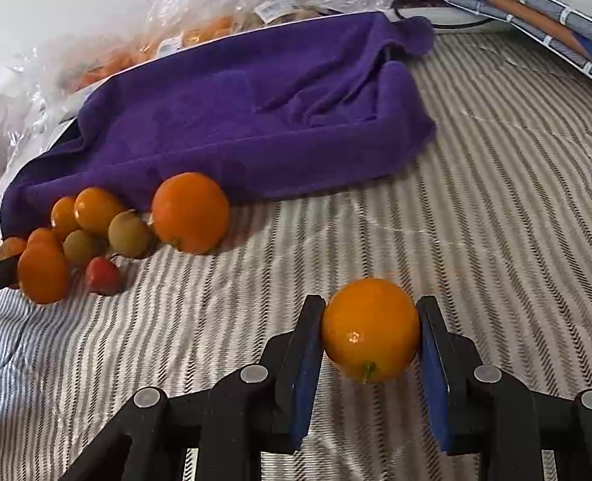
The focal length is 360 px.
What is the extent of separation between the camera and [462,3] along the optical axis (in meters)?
0.26

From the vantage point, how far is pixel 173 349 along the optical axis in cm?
15.8

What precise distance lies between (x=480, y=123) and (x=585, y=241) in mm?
106

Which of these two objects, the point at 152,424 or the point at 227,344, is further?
the point at 227,344

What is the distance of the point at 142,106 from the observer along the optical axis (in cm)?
35.0

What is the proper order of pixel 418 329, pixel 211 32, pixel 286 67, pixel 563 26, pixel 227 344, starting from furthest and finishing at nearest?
pixel 211 32, pixel 286 67, pixel 563 26, pixel 227 344, pixel 418 329

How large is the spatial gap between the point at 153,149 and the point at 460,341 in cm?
27.2

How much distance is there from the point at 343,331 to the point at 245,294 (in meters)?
0.08

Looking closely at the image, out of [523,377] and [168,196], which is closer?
[523,377]

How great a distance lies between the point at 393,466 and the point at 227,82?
12.67 inches

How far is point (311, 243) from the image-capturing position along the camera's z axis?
0.572ft

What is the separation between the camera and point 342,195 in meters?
0.19

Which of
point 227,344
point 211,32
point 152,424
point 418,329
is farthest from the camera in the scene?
point 211,32

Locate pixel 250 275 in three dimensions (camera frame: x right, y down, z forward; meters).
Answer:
(-0.022, 0.017, 0.172)

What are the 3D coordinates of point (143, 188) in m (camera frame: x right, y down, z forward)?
(-0.097, -0.031, 0.210)

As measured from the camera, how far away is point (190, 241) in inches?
6.88

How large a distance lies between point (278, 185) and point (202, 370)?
0.10 m

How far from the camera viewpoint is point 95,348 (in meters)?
0.17

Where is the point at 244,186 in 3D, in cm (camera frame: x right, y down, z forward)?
(-2.9, -2.9, 19.5)

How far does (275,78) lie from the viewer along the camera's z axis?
0.947ft

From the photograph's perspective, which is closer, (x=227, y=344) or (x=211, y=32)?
(x=227, y=344)

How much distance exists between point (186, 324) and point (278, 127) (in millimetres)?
140

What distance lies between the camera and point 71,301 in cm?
20.1
